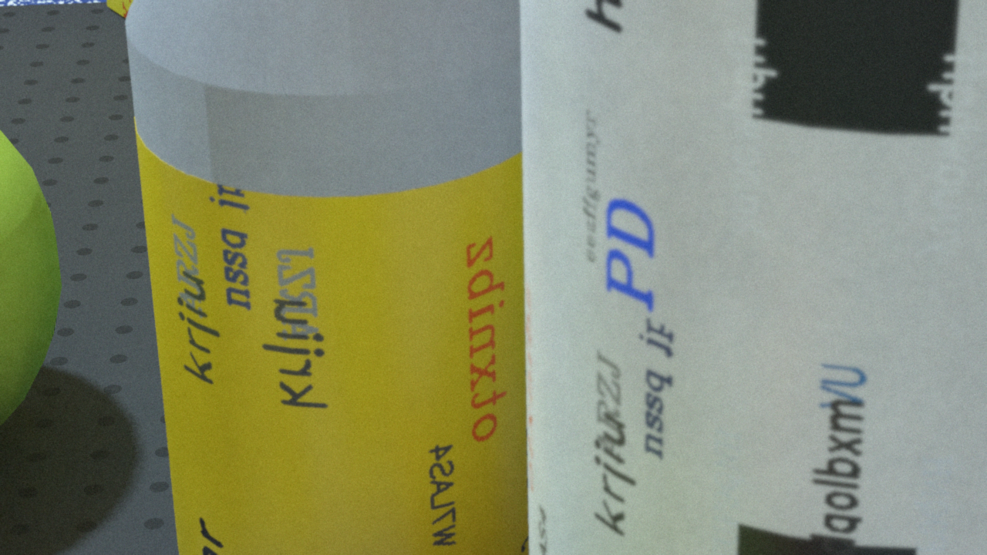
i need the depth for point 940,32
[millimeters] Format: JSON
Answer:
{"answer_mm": 226}
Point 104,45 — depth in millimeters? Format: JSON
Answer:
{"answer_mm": 616}
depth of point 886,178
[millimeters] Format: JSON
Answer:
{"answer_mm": 234}
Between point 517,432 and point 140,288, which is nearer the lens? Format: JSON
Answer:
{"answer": "point 517,432"}
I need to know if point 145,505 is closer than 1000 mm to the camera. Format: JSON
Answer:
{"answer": true}
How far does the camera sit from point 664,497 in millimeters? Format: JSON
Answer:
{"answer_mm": 264}
